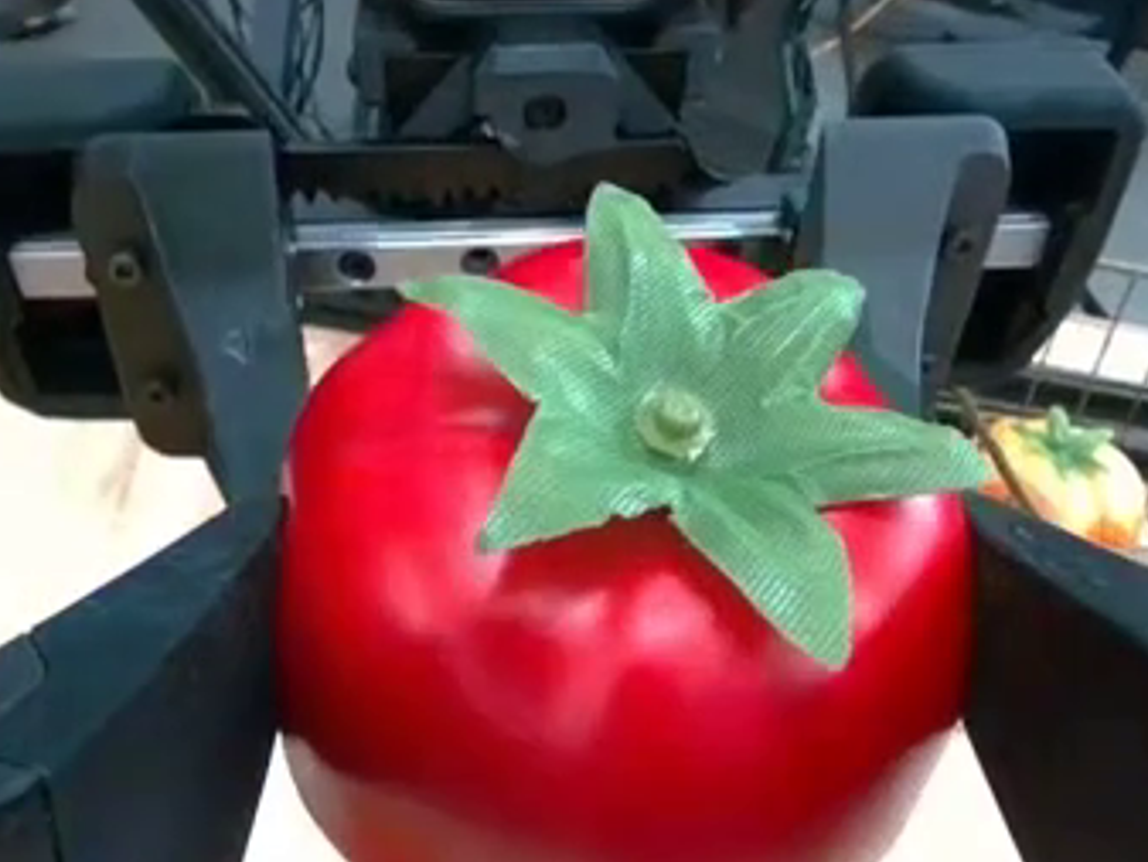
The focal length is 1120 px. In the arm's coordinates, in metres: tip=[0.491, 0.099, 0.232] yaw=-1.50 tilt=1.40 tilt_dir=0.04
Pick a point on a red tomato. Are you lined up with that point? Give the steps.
Red tomato: at (597, 775)
Spot straight below the gripper: (646, 554)
Error right in the picture ≈ -0.007 m
Error up in the picture ≈ -0.031 m
Picture right, in the arm's axes = (cos(yaw), sin(yaw)) = (cos(-1.50), sin(-1.50)) = (0.071, -0.997)
Picture up, in the arm's axes = (-sin(yaw), cos(yaw)) = (0.997, 0.071)
Move = error right × picture right + error up × picture up = -0.007 × (0.071, -0.997) + (-0.031) × (0.997, 0.071) = (-0.031, 0.005) m
Target = tip + move = (0.491, 0.099) + (-0.031, 0.005) = (0.460, 0.104) m
Distance to move = √((-0.031)² + 0.005²) = 0.031 m
Lined up (within 0.02 m)? 0.031 ≥ 0.02, so no
